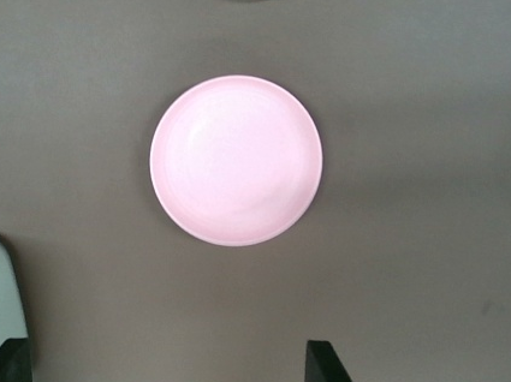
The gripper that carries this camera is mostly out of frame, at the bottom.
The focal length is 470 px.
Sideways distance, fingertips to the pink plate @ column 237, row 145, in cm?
5.8 centimeters to the right
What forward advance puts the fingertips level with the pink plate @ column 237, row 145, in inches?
about 15.9 inches
